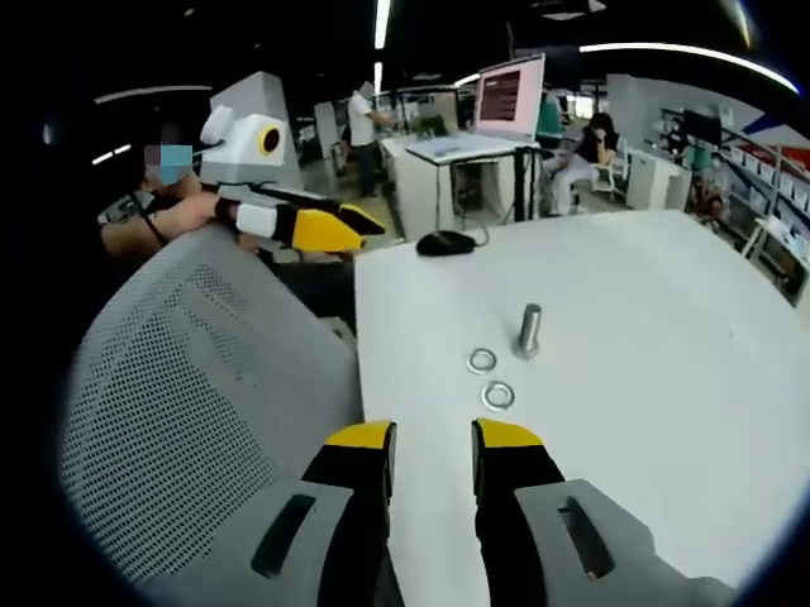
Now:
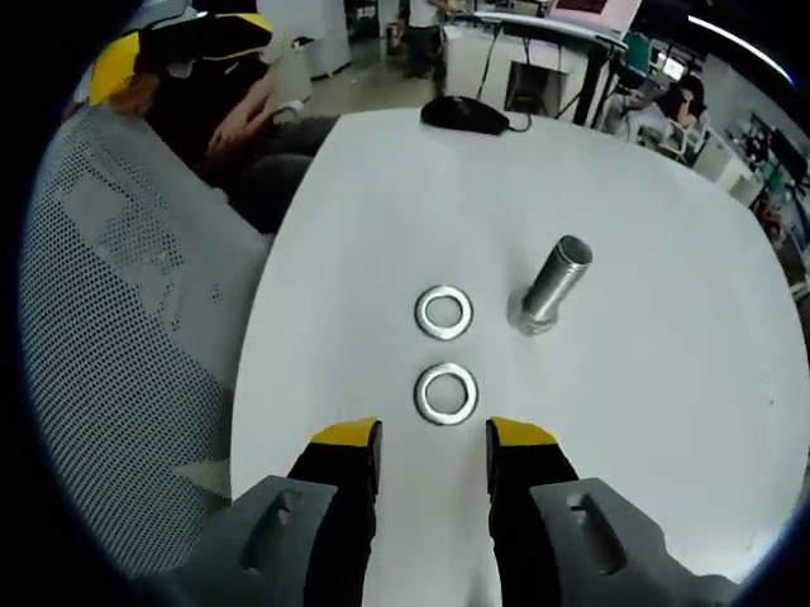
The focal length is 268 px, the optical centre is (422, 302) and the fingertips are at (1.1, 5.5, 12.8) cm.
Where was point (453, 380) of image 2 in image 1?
[499, 390]
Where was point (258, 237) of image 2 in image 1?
[346, 346]
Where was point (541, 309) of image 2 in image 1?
[528, 343]
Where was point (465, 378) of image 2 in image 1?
[504, 387]
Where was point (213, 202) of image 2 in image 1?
[310, 318]
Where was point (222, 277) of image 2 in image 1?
[331, 371]
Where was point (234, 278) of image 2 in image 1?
[340, 373]
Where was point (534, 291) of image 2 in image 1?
[523, 335]
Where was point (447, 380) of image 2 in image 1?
[496, 391]
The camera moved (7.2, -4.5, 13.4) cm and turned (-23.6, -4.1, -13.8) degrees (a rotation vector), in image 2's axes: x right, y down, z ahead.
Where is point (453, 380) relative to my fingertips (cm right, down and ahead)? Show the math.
In image 1: (499, 390)
Lens distortion: too large to triangulate
Depth by eye ≈ 14.7 cm
Right of the camera ≈ 1.7 cm
Down from the camera ≈ 4.5 cm
Offset = (right, down, depth) - fingertips = (1.7, 4.5, 14.7) - (1.1, 5.5, 12.8) = (0.6, -1.0, 1.9) cm
Between the fingers? no
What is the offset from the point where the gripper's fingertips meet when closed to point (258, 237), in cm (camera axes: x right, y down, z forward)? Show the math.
In image 1: (346, 346)
Lens distortion: too large to triangulate
Depth by eye ≈ 19.7 cm
Right of the camera ≈ -14.3 cm
Down from the camera ≈ -5.7 cm
Offset = (right, down, depth) - fingertips = (-14.3, -5.7, 19.7) - (1.1, 5.5, 12.8) = (-15.4, -11.2, 6.9) cm
Between the fingers? no
